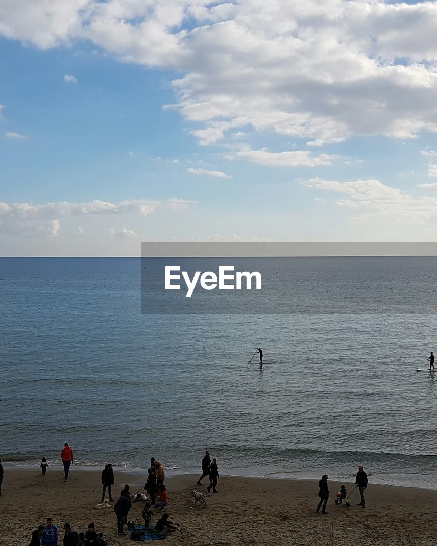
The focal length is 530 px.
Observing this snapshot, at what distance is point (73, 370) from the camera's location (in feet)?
143

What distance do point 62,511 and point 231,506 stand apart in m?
5.98

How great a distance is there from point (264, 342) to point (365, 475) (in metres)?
39.4

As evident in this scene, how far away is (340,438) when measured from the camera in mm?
27785

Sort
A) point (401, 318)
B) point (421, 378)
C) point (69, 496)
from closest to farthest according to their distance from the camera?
point (69, 496), point (421, 378), point (401, 318)

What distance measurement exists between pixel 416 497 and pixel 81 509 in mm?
12652

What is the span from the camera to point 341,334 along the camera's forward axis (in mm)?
61704

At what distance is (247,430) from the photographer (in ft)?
95.9

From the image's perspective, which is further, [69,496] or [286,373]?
[286,373]

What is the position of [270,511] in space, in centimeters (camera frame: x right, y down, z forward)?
(184, 844, 1854)

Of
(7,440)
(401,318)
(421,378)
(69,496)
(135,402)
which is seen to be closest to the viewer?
(69,496)

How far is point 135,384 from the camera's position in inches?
1546

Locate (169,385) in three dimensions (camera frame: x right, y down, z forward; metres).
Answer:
(-3.66, 8.42, 39.36)

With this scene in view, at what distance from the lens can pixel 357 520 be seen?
17.6 meters

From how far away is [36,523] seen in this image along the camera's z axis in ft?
56.3

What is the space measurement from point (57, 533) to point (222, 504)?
6869 mm

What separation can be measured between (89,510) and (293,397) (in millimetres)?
19972

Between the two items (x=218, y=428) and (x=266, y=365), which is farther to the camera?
(x=266, y=365)

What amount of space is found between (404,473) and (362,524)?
7.22 m

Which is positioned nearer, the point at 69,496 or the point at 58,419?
the point at 69,496

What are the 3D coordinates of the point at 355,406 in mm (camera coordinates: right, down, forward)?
(8690, 8495, 33381)

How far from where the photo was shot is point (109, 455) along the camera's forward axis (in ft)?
84.7

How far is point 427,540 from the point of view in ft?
52.8
